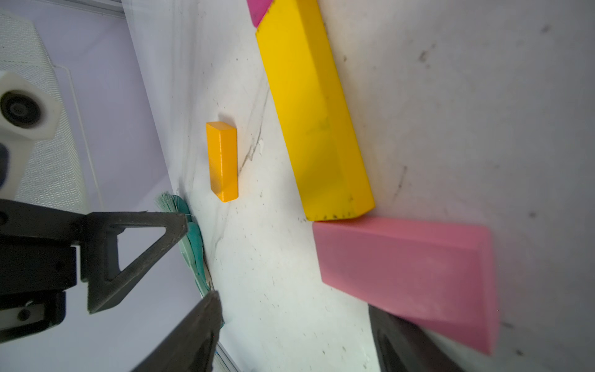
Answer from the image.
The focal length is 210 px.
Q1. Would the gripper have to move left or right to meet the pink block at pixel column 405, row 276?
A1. right

